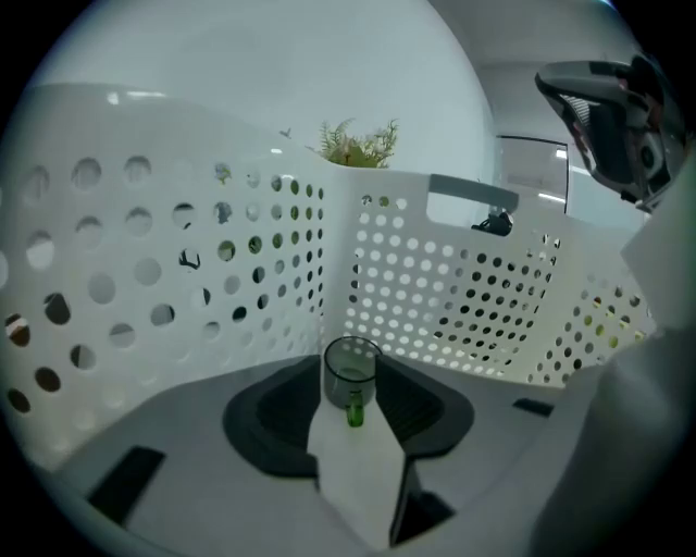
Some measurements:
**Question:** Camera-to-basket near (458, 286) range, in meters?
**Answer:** about 0.134 m

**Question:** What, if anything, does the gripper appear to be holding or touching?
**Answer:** The gripper's jaws appear to be at the transparent cup, but it is not clear whether they are gripping it.

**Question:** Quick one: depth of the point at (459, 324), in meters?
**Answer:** about 0.136 m

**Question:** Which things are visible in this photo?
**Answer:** A white perforated basket, a clear glass cup with a green handle, a plant, a dark device at the upper right and parts of the gripper are visible.

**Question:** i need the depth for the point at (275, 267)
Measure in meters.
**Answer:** about 0.091 m

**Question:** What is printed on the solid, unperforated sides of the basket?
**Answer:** The basket's sides are perforated with holes.

